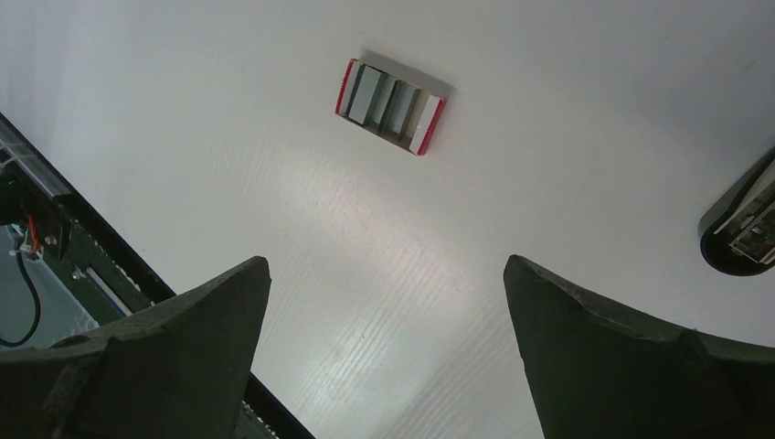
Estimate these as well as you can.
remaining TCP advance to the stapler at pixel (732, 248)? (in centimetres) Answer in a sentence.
Only counting the approach direction, the stapler at pixel (732, 248) is forward of the fingertip plane by 1.4 centimetres.
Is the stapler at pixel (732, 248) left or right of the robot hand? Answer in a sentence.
To line up with the stapler at pixel (732, 248), the gripper must shift right.
